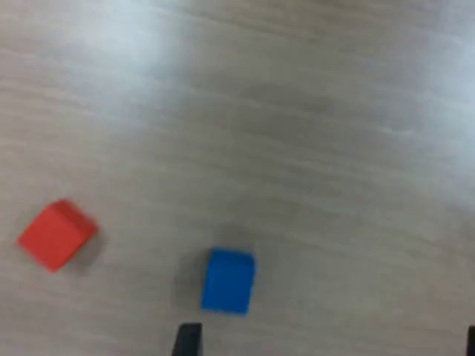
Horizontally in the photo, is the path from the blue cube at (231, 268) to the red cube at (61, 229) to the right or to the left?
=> left
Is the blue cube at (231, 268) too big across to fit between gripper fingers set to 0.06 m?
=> nope
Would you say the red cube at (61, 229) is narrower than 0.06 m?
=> yep
